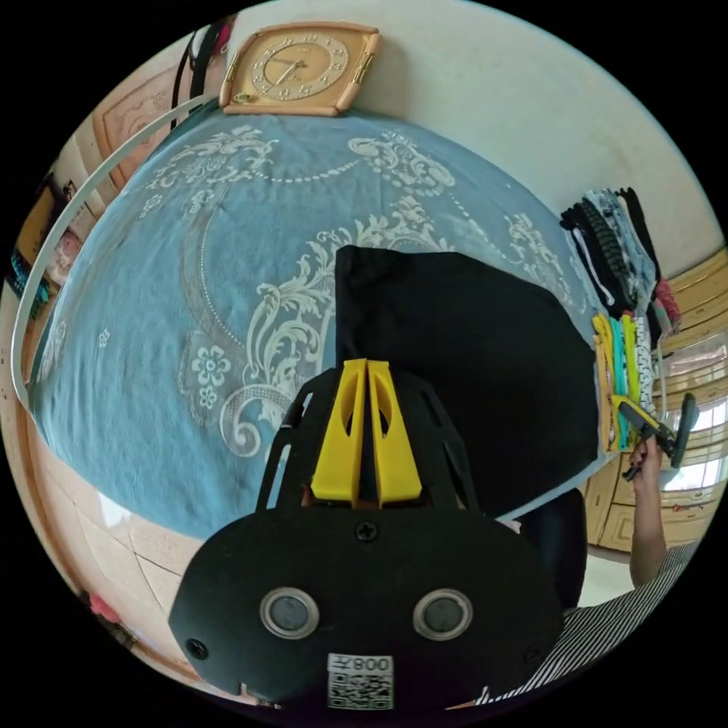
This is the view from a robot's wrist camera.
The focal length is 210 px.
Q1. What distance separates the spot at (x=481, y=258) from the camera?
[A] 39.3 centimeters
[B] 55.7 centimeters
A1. [A]

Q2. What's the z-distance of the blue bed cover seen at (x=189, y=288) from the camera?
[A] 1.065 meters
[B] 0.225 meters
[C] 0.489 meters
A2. [B]

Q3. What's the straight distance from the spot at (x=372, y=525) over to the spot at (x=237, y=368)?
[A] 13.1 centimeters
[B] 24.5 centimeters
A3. [B]

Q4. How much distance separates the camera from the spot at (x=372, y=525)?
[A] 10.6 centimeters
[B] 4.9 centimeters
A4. [B]

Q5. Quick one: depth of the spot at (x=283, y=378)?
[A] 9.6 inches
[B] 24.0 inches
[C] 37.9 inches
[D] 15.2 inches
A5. [A]

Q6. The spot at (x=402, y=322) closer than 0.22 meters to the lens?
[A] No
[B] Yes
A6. [A]

